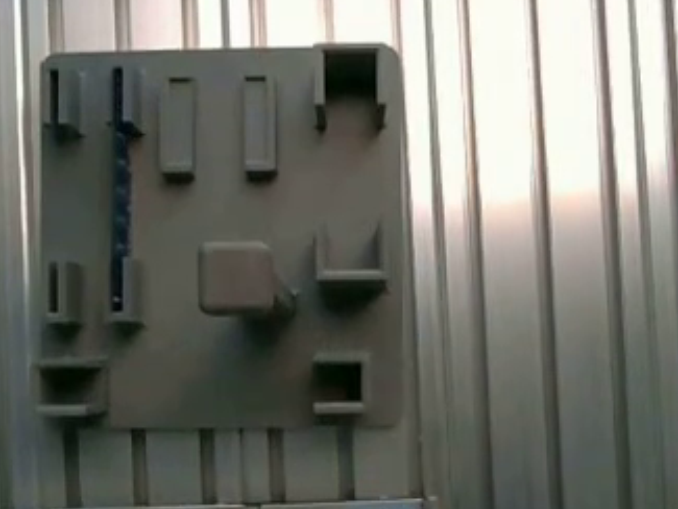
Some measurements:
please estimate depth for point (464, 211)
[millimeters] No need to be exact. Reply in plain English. 480 millimeters or so.
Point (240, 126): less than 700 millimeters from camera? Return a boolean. True
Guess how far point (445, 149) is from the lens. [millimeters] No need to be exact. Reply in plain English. Somewhere near 486 millimeters.
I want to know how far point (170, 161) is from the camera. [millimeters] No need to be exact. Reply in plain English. 470 millimeters from the camera.
